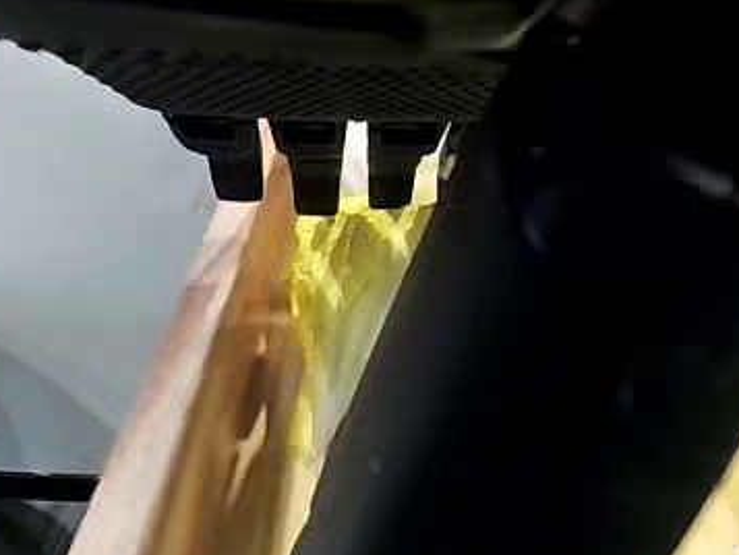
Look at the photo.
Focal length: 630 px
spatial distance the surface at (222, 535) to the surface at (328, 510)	10.4 cm
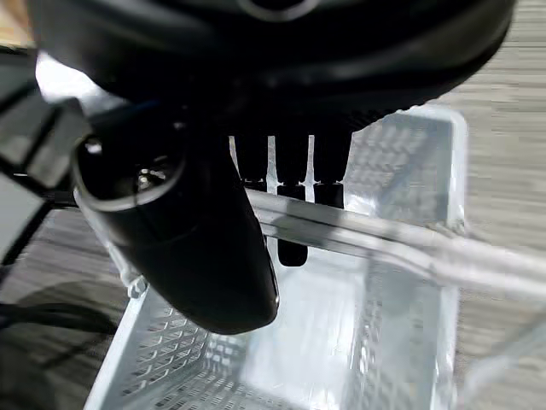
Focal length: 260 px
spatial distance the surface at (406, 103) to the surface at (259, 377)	44.3 cm
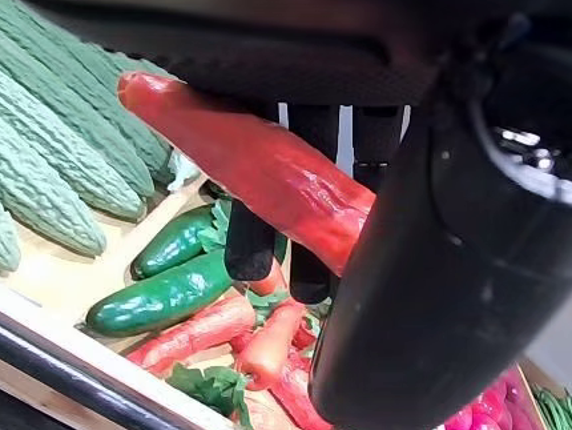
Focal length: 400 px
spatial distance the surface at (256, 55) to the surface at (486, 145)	3.8 cm
